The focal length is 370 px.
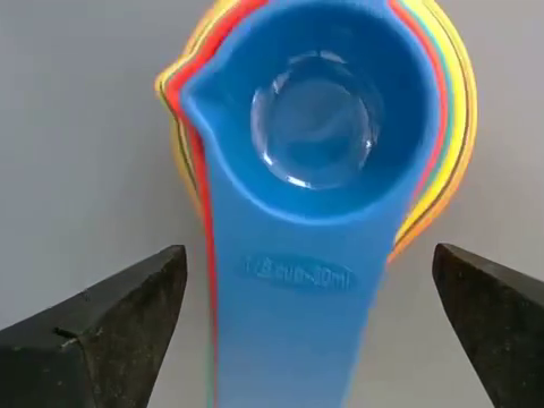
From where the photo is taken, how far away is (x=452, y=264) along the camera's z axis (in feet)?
0.320

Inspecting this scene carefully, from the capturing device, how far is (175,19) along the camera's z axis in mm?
141

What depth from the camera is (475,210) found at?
13.4cm

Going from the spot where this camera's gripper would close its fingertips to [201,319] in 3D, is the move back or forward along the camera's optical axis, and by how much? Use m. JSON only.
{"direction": "forward", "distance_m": 0.040}

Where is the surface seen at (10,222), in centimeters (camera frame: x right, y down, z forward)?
(-10.6, 0.8, 15.5)

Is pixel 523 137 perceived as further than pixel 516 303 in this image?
Yes

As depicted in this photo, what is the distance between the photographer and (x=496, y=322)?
0.081 m

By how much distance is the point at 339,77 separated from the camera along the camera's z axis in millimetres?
99

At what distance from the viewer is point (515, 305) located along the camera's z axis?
75 millimetres

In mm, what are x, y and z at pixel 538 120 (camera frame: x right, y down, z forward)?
(96, -30, 130)

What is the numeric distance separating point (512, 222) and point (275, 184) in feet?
0.312

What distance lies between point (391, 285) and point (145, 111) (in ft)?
0.380

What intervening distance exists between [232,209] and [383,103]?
0.156 feet

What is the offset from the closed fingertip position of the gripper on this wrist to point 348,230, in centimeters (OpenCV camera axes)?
(0.3, -1.4, -2.2)

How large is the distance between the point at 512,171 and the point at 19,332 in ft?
0.492

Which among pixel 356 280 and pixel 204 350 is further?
pixel 204 350

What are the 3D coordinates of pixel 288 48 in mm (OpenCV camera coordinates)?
(4, -38, 91)

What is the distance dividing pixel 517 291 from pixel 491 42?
0.318 ft

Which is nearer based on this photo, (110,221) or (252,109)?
(252,109)

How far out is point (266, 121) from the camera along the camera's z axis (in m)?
0.103

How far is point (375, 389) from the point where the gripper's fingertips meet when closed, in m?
0.071

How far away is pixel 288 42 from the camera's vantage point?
0.293 ft

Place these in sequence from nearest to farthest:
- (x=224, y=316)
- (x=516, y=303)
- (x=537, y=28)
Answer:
(x=516, y=303) → (x=224, y=316) → (x=537, y=28)

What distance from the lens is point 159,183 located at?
14.7 cm

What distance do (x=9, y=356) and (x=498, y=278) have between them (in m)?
0.091

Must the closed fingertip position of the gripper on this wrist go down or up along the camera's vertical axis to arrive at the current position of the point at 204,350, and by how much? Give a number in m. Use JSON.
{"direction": "down", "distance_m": 0.038}

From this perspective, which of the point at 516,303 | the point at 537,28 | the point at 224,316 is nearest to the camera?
the point at 516,303
